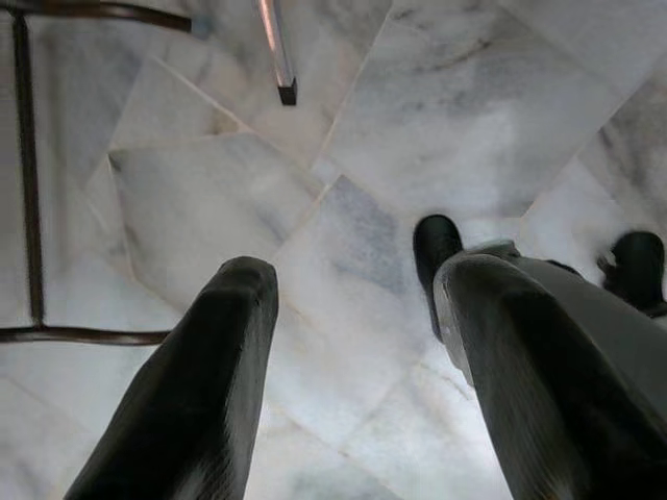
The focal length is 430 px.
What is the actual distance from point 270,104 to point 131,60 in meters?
0.232

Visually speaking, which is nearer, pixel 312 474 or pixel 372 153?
pixel 372 153

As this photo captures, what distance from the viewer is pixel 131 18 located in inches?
22.11

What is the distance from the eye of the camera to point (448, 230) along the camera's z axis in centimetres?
60.6

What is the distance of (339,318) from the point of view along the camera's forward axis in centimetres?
64.8

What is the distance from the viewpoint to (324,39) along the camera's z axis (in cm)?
61.1

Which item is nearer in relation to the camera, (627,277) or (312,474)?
(627,277)

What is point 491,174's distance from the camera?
1.990 ft

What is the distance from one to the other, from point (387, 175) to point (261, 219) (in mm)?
202

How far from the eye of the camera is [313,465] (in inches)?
26.73

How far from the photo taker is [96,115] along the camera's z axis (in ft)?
2.185

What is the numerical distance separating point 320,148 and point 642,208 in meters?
0.463

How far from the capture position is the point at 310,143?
629 millimetres

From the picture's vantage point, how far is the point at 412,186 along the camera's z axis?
0.619 metres

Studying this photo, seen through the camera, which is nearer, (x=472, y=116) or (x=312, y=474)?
(x=472, y=116)

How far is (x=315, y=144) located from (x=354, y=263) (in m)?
0.186

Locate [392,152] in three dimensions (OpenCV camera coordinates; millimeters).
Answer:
(79, -144, 618)

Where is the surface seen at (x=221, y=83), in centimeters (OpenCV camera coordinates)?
(-17.6, -25.3, 63.6)

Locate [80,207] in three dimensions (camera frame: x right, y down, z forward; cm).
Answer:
(-42.2, -7.1, 68.9)

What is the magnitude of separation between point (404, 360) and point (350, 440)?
0.156 meters

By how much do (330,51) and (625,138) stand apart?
43.1cm
